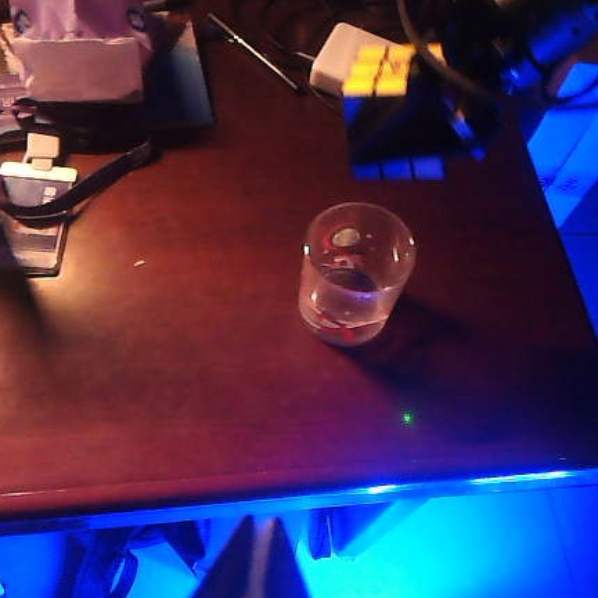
- What is the Euclidean distance from the gripper fingertips to the cube @ [395, 115]? No need to be exact. Answer in a sentence.
- From the fingertips, the distance to the cube @ [395, 115] comes to 28 cm.
